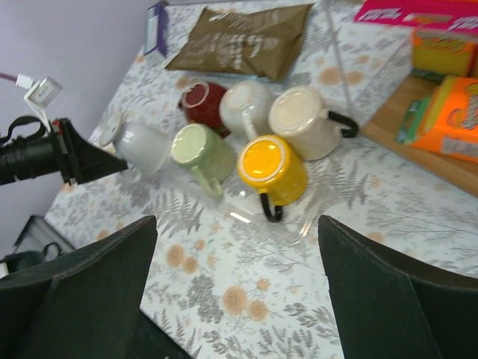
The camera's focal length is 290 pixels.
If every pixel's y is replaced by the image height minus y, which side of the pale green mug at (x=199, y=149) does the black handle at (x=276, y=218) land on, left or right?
right
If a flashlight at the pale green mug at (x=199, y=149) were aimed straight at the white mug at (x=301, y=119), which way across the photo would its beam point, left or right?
right
